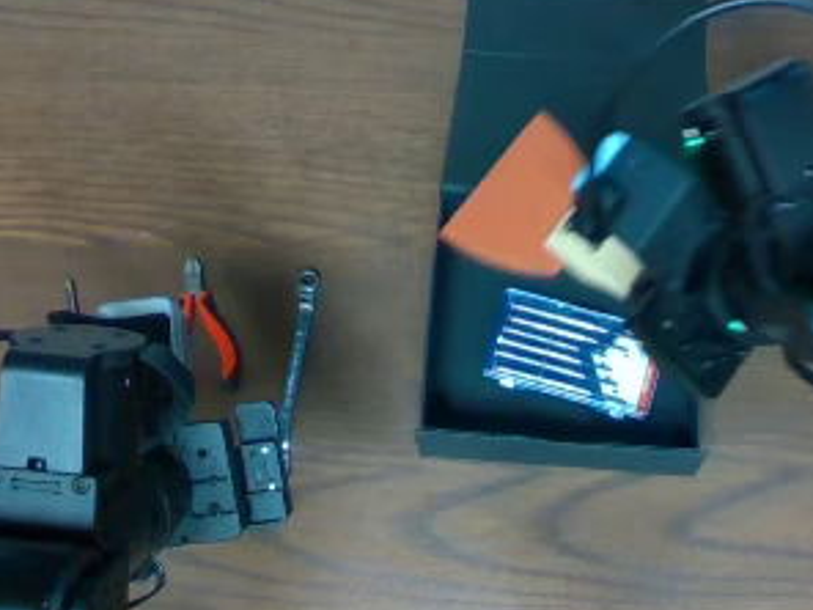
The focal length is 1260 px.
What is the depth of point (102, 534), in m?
0.54
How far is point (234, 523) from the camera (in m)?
0.66
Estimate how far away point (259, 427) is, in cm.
67.6
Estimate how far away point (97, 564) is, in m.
0.52
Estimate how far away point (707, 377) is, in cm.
65.4
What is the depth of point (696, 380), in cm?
65.1
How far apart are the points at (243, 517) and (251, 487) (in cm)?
1.7
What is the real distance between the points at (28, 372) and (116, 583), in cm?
9.6
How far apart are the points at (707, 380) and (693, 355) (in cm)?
1.5
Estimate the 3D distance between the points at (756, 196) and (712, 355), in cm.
12.3
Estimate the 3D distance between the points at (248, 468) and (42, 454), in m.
0.16
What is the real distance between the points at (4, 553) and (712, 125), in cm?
34.4
